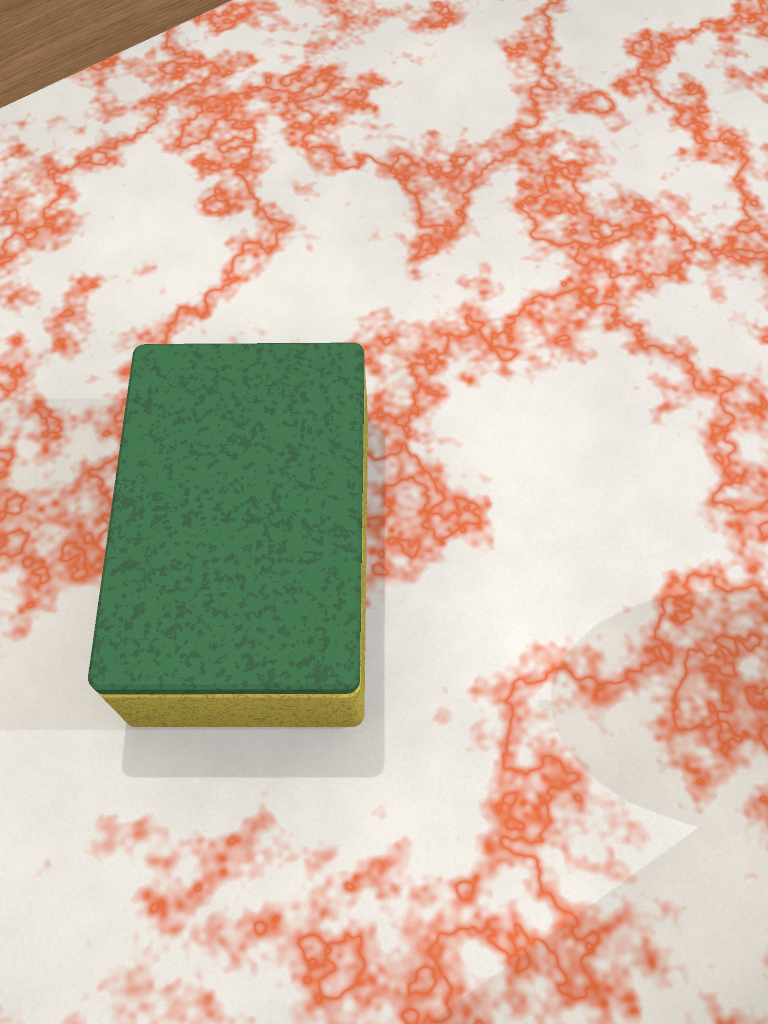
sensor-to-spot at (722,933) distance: 251 millimeters
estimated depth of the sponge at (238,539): 258 millimeters
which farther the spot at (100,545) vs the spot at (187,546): The spot at (100,545)
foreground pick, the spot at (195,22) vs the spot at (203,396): The spot at (203,396)
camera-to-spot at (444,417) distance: 319 millimeters
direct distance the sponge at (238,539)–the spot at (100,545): 65 millimeters
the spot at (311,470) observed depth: 267 millimeters
